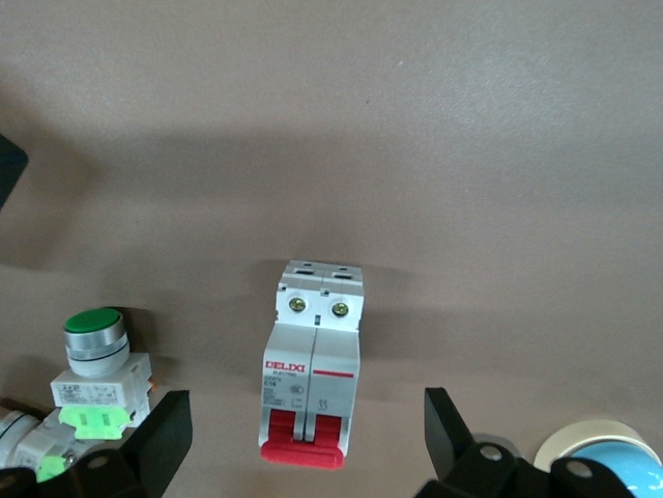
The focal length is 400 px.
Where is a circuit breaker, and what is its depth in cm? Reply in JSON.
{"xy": [311, 375], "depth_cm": 15.1}
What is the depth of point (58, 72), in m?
0.184
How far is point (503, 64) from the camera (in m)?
0.175
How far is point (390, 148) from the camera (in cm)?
18.7
